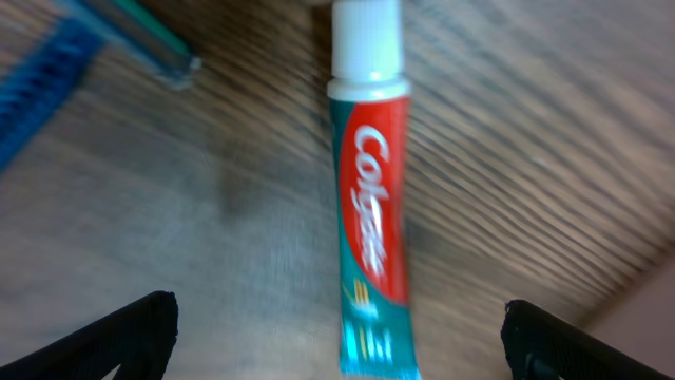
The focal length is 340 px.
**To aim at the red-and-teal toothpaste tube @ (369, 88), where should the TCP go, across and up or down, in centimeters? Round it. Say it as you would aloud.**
Right by one centimetre / up by six centimetres

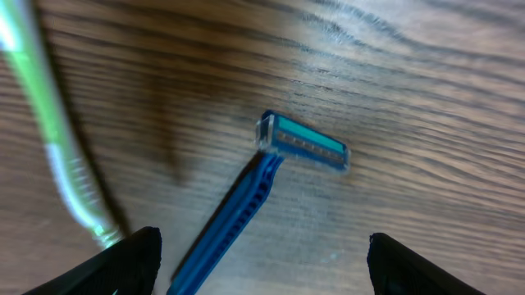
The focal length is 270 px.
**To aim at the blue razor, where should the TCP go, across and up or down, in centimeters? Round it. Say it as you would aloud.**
Right by one centimetre / up by four centimetres

